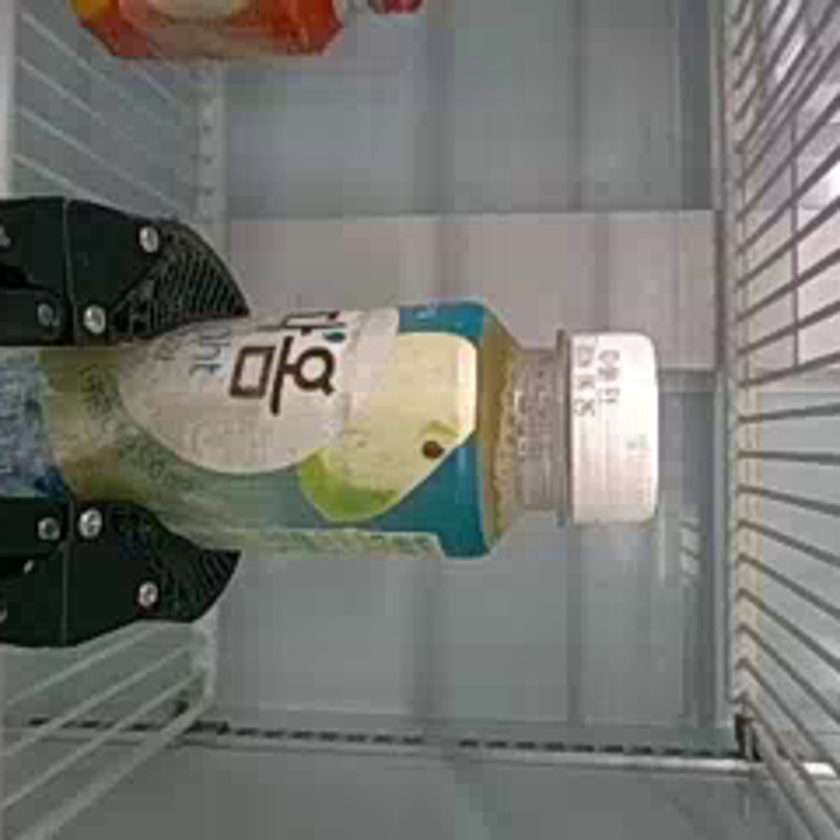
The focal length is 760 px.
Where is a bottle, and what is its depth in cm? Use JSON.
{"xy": [316, 432], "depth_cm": 14.2}
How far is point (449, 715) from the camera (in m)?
0.417
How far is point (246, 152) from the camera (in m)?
0.432
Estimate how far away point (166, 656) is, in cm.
39.5
